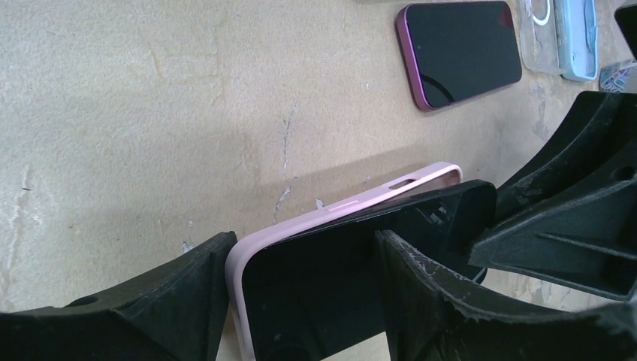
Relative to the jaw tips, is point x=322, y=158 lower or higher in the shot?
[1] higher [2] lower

1

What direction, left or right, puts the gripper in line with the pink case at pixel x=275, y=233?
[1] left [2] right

1

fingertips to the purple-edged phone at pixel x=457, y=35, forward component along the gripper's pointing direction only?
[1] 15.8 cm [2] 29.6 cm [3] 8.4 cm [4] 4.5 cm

1

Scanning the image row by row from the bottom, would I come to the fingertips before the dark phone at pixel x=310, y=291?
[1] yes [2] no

2

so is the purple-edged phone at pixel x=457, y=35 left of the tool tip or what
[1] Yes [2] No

2

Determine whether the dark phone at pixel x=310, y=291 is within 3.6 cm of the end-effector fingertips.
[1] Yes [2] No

1

